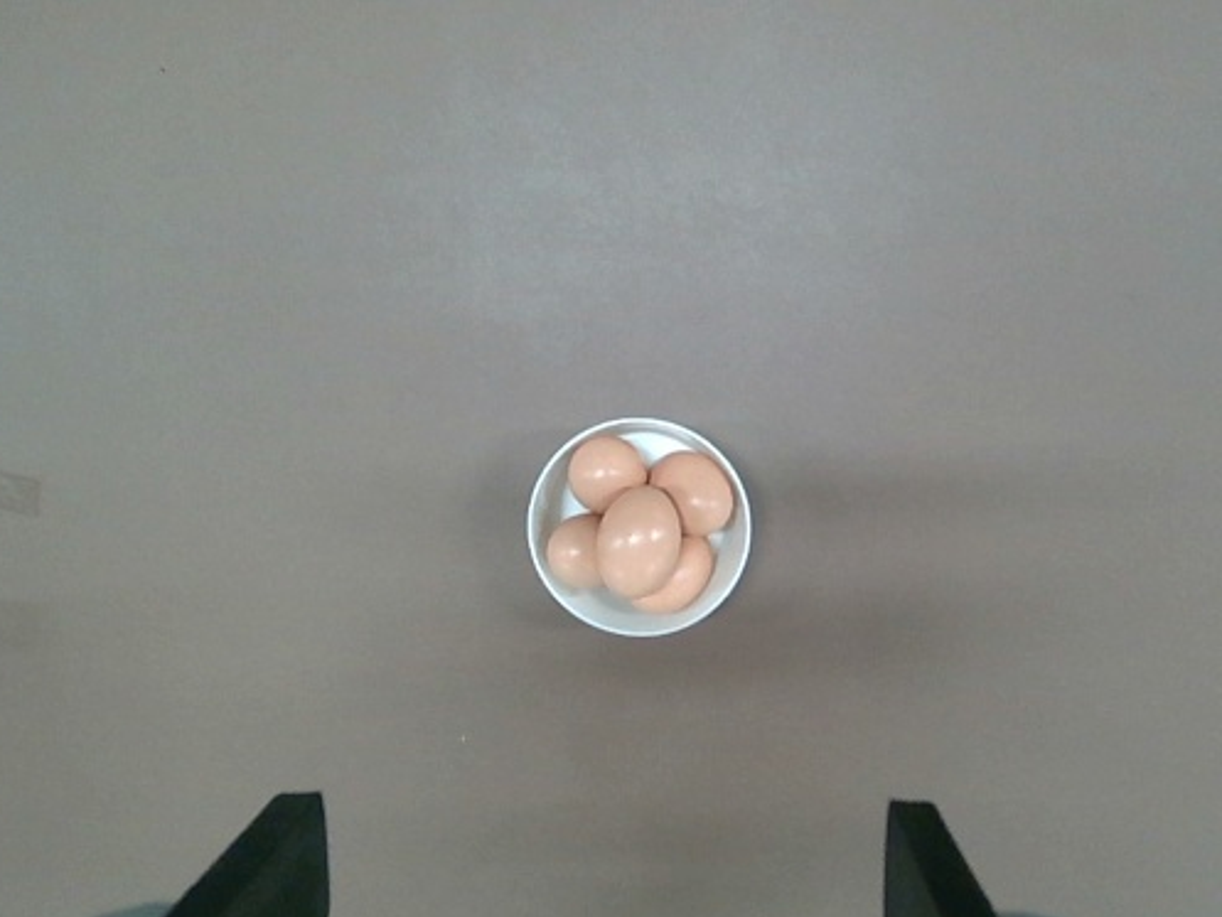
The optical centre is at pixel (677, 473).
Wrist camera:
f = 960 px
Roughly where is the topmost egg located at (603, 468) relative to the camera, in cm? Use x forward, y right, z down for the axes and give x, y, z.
[49.9, -3.9, -0.3]
